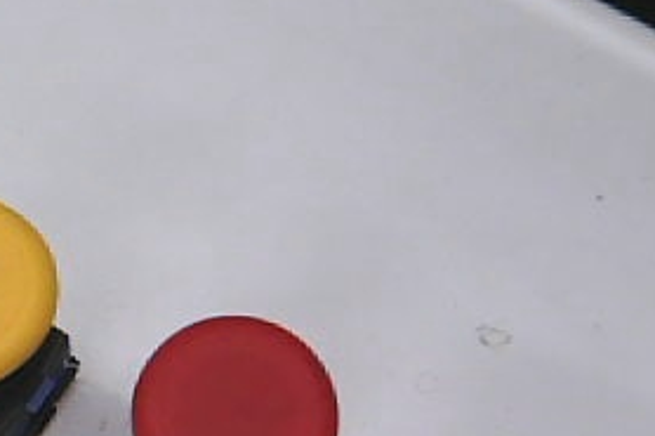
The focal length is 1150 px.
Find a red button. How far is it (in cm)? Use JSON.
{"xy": [236, 401], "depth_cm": 21.0}
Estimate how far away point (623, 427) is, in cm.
30.2
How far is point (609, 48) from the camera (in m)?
0.345
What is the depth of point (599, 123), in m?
0.334
